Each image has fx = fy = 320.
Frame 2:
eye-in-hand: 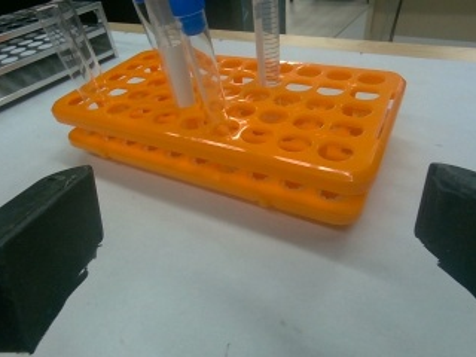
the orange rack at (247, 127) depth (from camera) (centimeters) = 19.5
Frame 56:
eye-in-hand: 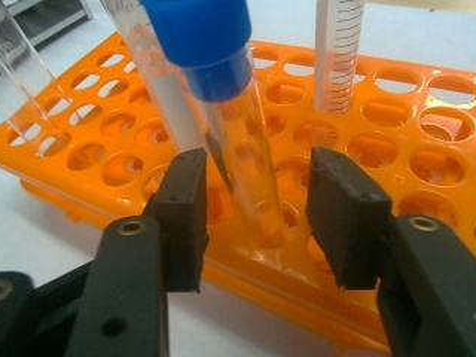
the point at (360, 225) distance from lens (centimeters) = 7.1
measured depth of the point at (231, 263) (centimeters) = 10.7
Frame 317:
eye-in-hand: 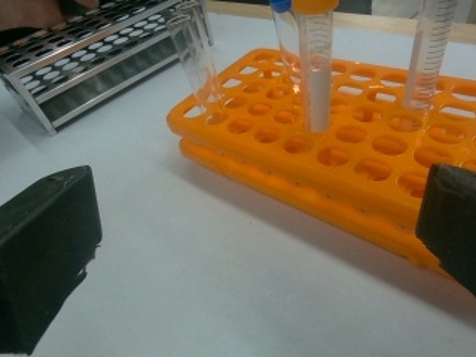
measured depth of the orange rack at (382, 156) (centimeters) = 17.4
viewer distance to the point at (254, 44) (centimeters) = 42.6
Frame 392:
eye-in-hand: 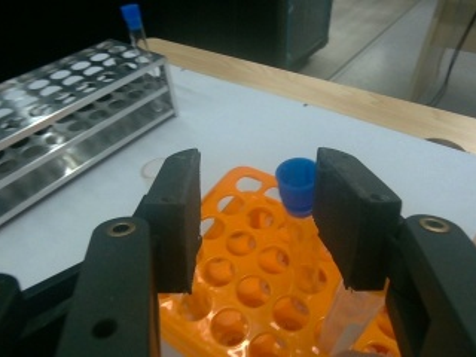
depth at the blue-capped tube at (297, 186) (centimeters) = 10.3
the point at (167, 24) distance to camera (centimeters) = 136.5
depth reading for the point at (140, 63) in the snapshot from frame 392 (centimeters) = 32.8
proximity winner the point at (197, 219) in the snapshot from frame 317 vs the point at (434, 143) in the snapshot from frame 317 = point at (434, 143) in the snapshot from frame 317
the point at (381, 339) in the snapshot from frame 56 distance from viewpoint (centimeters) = 9.1
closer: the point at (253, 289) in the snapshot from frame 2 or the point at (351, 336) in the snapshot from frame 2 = point at (351, 336) in the snapshot from frame 2
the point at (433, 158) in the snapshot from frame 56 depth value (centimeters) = 12.0
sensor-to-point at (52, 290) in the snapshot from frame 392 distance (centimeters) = 6.9
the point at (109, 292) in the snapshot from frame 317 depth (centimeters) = 20.0
